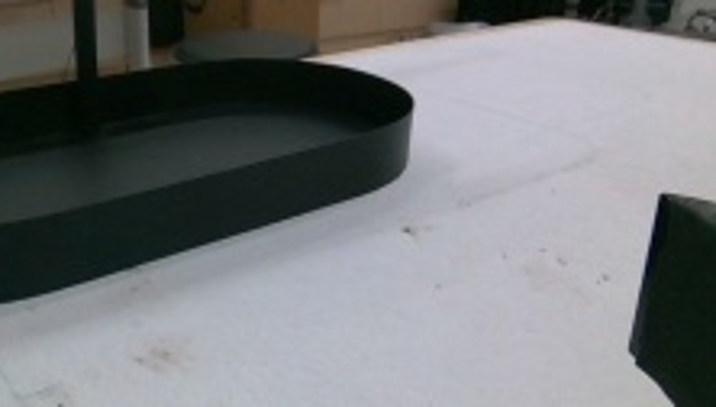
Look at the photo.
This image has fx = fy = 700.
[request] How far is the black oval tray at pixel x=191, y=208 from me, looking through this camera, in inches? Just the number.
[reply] 10
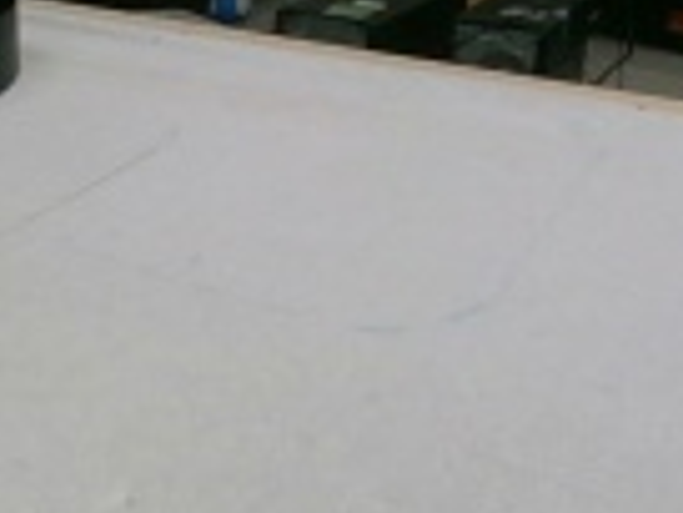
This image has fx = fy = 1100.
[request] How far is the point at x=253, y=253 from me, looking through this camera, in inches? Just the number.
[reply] 12
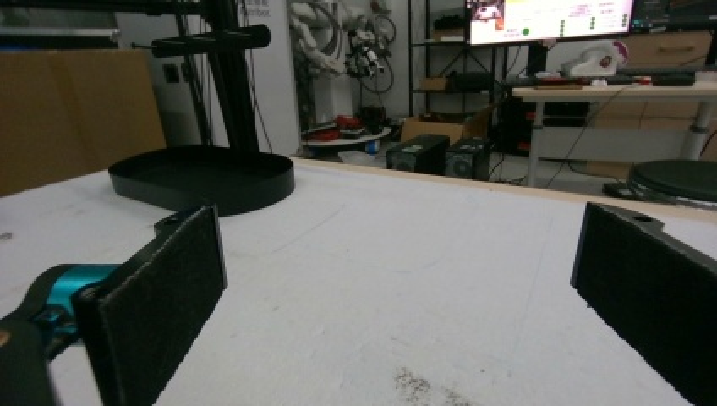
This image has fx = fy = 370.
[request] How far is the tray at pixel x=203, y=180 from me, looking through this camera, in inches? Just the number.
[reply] 21
